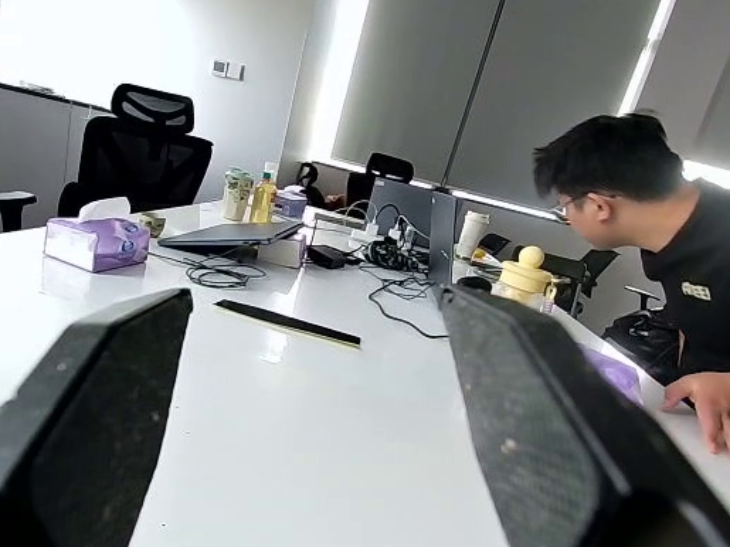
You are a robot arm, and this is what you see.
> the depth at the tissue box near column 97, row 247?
0.592 metres
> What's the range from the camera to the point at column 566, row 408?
0.061 metres
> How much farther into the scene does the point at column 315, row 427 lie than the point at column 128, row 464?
0.328 metres
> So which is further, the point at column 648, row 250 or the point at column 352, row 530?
the point at column 648, row 250
